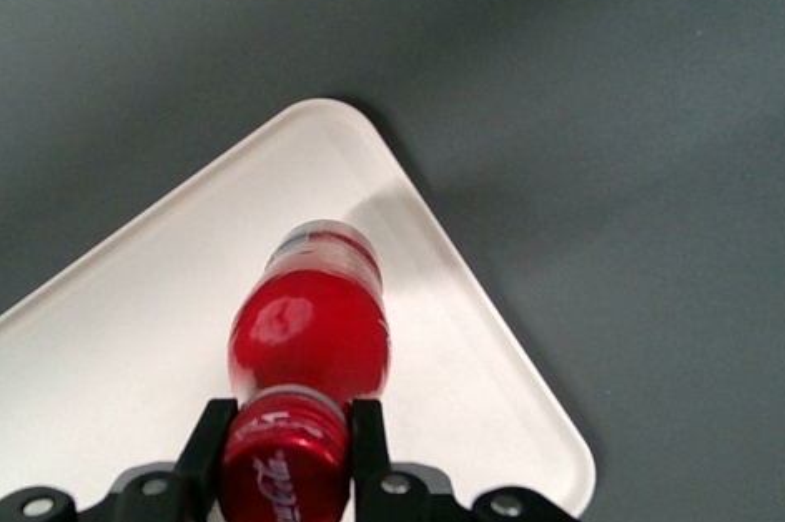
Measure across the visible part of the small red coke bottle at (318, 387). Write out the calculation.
Real size ≈ 3.8 cm
Endpoints: (232, 382), (380, 392)
Apparent size = √((380 - 232)² + (392 - 382)²) = 148 px
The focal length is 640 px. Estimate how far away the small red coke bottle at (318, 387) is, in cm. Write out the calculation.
Depth = focal length × real size / apparent size = 640 × 3.8 / 148 = 16.4 cm
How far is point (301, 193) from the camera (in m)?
0.34
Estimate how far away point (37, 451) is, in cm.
38.1
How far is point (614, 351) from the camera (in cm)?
32.9
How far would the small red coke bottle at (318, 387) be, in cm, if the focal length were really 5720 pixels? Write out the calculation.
Depth = focal length × real size / apparent size = 5720 × 3.8 / 148 = 146.9 cm
